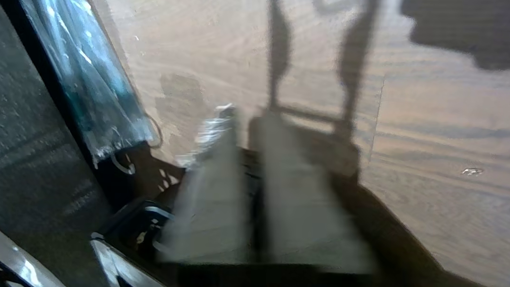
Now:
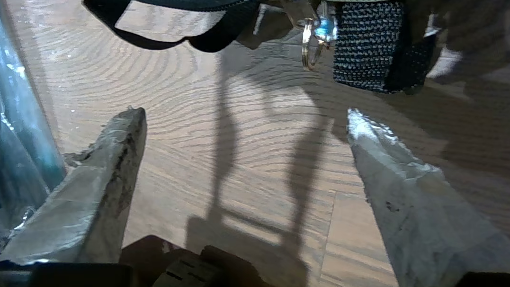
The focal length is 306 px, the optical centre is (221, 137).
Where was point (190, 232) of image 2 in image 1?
[251, 134]
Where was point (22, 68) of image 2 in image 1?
[88, 7]
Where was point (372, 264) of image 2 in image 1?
[418, 137]
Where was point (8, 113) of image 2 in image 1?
[83, 48]
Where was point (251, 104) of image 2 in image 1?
[301, 0]
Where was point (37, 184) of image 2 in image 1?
[115, 109]
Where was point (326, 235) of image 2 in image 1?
[376, 117]
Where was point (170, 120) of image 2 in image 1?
[227, 30]
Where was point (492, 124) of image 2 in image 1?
out of view
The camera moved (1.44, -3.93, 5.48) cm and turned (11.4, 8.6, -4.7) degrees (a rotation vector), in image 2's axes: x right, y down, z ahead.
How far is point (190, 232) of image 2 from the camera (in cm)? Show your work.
Same point in image 1: (251, 134)
Lens distortion: small
Corrected for the turn = (251, 134) rotated by (-11.4, -8.6, 4.7) degrees = (203, 196)
Parallax in y = 196 - 232 = -36 px
Pixels from centre = 196 - 137 = 59 px
Depth = (focal length * move down - pixels from centre * move ahead) / parallax = (306 * (-3.93) - 59 * 5.48) / (-36) = (-1202.58 - 323.32) / (-36) = -1525.9 / (-36) = 42.4 cm
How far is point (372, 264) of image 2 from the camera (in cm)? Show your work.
Same point in image 1: (418, 137)
Lens distortion: small
Corrected for the turn = (418, 137) rotated by (-11.4, -8.6, 4.7) degrees = (359, 210)
Parallax in y = 210 - 264 = -54 px
Pixels from centre = 210 - 137 = 73 px
Depth = (focal length * move down - pixels from centre * move ahead) / parallax = (306 * (-3.93) - 73 * 5.48) / (-54) = (-1202.58 - 400.04) / (-54) = -1602.62 / (-54) = 29.7 cm
